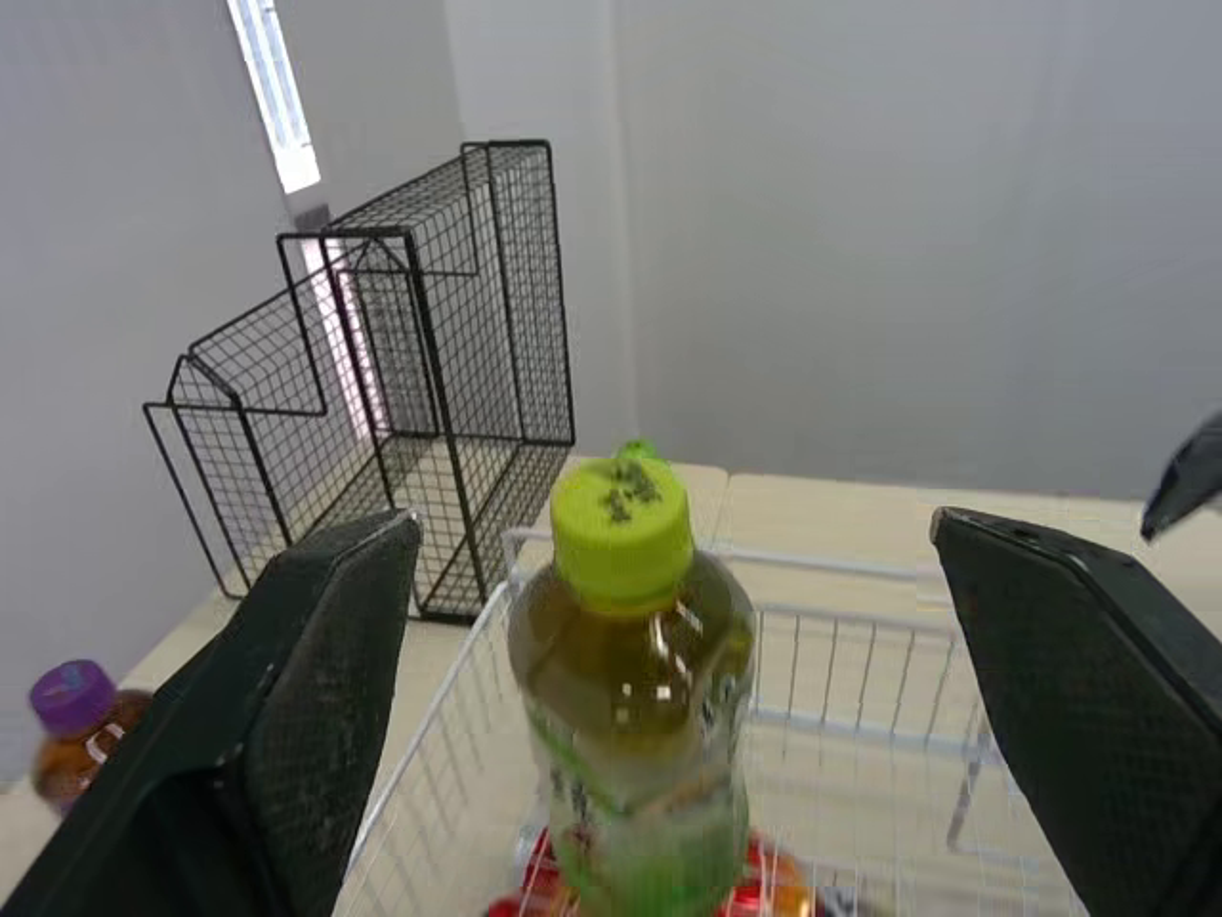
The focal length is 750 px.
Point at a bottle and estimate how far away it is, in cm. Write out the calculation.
Location: (632, 707)
Edges: (516, 682), (753, 682)
Span in pixels = 753 - 516 = 237 px
True span ≈ 5.8 cm
Depth = focal length * true span / span in pixels = 750 * 5.8 / 237 = 18.4 cm
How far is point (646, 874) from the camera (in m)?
0.198
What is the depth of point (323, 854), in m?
0.069
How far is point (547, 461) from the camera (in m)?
0.748
